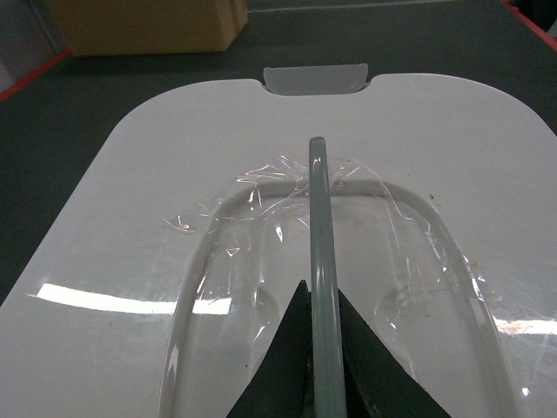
Q: Estimate the true distance between point 422,276 and point 190,285. Answer in a sentence.
A: That's roughly 8.1 cm.
Q: Find the real distance, not the image one, between point 374,355 and point 350,398. Answer in a sentence.
A: That's roughly 1.0 cm.
Q: What's the z-distance of point 374,355 from the camera? Answer in a sentence.
A: I'd say 6.8 cm.
Q: What is the distance between the camera and point 507,219? Answer in a sentence.
A: It's 13.5 cm away.
Q: camera to point 413,327 distance pls
Answer in a sentence.
A: I'd say 10.9 cm.
Q: Along the viewing direction, how far away is point 474,324? Tell me briefly.
A: About 10.7 cm.
Q: What distance is point 422,276 from the camera at? Tell me briefly.
A: Close to 12.0 cm.
